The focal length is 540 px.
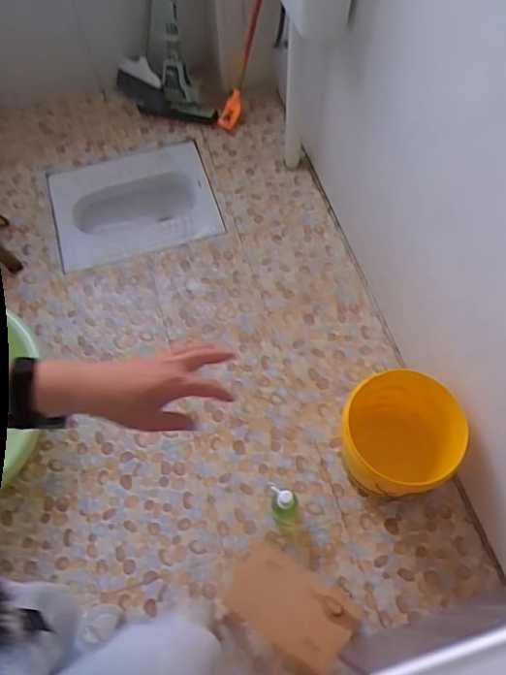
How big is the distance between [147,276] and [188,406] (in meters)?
0.423

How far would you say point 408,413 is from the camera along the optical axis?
1349 millimetres

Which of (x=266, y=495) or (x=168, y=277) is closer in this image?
(x=266, y=495)

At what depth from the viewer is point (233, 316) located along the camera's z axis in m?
1.556

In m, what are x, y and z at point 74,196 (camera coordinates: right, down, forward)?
(-0.574, -0.453, 1.731)

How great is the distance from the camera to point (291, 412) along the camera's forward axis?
1.432 metres

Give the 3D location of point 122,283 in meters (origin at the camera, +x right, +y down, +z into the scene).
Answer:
(-0.384, -0.158, 1.587)

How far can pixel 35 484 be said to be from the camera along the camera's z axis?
4.389 feet

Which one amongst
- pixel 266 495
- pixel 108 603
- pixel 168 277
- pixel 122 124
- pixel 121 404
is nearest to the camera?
pixel 121 404

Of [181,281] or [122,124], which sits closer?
[181,281]

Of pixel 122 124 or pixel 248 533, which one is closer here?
pixel 248 533

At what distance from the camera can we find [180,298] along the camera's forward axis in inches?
62.25

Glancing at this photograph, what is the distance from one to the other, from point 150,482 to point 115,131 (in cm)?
114.8

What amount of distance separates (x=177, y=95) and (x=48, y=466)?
46.65 inches

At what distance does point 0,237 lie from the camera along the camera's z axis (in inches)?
63.46

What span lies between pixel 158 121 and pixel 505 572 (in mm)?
1626

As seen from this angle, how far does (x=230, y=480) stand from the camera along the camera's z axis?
4.470 feet

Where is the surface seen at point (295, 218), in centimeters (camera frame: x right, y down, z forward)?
(13.0, -36.6, 166.2)

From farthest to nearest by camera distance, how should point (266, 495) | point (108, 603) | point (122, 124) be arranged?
point (122, 124), point (266, 495), point (108, 603)

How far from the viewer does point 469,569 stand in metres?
1.272

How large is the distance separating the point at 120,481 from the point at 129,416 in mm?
895

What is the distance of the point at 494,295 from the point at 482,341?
0.140 m

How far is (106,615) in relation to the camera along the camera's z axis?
1.202 metres
